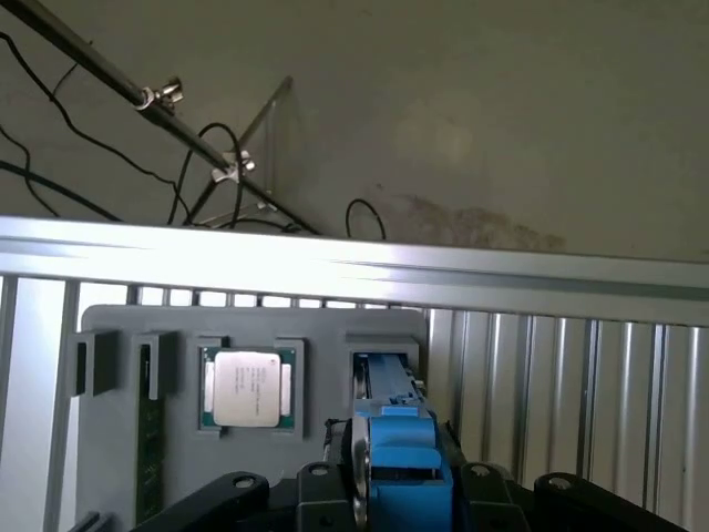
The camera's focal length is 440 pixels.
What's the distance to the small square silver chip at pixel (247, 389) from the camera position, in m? 0.247
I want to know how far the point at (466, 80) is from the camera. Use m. 1.141
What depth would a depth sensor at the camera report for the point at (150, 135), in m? 1.140
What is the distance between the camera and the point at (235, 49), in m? 1.151
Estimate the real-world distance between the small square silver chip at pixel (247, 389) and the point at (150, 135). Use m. 1.097
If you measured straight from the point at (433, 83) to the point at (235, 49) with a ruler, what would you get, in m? 0.534
